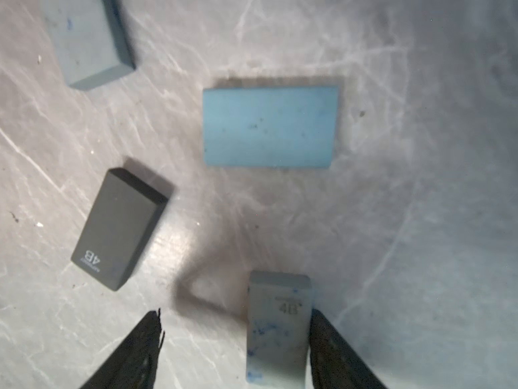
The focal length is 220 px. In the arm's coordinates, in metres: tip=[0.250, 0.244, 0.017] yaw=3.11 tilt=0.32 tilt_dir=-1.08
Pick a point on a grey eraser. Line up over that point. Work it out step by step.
Grey eraser: pixel (277, 329)
Spot straight below the gripper: (237, 312)
Offset right in the image ≈ 0.018 m
Offset up in the image ≈ 0.003 m
Image right, in the arm's axes = (cos(yaw), sin(yaw)) = (cos(3.11), sin(3.11)) = (-1.000, 0.032)
Image up, in the arm's axes = (-sin(yaw), cos(yaw)) = (-0.032, -1.000)
Move = offset right * image right + offset up * image up = 0.018 * (-1.000, 0.032) + 0.003 * (-0.032, -1.000) = (-0.018, -0.002) m
Goal = tip + move = (0.250, 0.244) + (-0.018, -0.002) = (0.232, 0.242) m
Distance to move = sqrt((-0.018)^2 + (-0.002)^2) = 0.018 m
Lined up already (within 0.02 m)? 0.018 < 0.02, so yes
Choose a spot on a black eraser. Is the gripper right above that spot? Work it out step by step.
Black eraser: pixel (119, 229)
Spot straight below the gripper: (237, 312)
Offset right in the image ≈ -0.047 m
Offset up in the image ≈ 0.038 m
Image right, in the arm's axes = (cos(yaw), sin(yaw)) = (cos(3.11), sin(3.11)) = (-1.000, 0.032)
Image up, in the arm's axes = (-sin(yaw), cos(yaw)) = (-0.032, -1.000)
Move = offset right * image right + offset up * image up = -0.047 * (-1.000, 0.032) + 0.038 * (-0.032, -1.000) = (0.046, -0.040) m
Goal = tip + move = (0.250, 0.244) + (0.046, -0.040) = (0.296, 0.204) m
Distance to move = sqrt(0.046^2 + (-0.040)^2) = 0.061 m
Lined up (within 0.02 m)? 0.061 >= 0.02, so no
